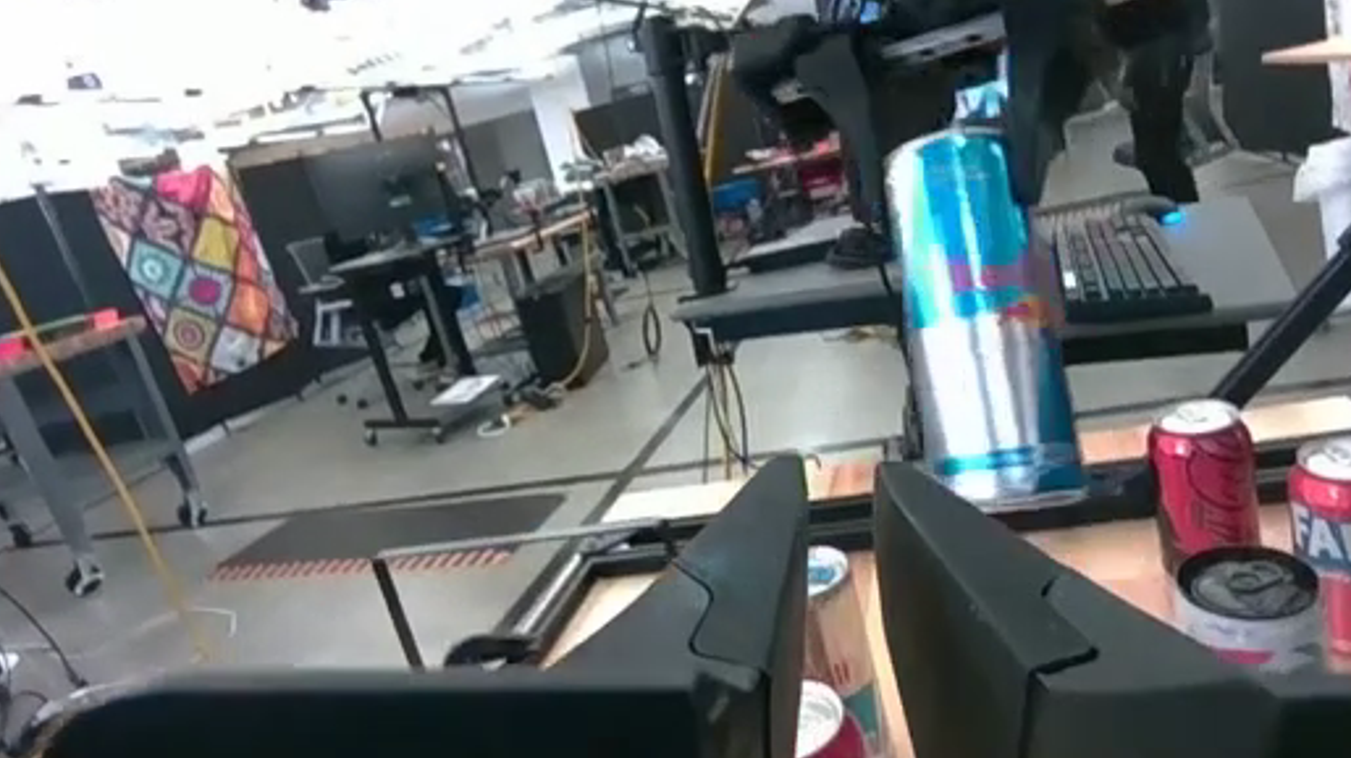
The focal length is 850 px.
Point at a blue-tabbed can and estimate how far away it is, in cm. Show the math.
Pixel: (979, 268)
Edge pixels: (960, 126), (1007, 498)
Size in the image = √((1007 - 960)² + (498 - 126)²) = 375 px
True size ≈ 13.2 cm
Depth = focal length · true size / size in the image = 850 · 13.2 / 375 = 29.9 cm
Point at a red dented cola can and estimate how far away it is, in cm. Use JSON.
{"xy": [1202, 452], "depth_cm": 55.9}
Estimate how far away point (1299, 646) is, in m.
0.333
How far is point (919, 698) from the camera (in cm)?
8.5
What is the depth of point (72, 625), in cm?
308.4
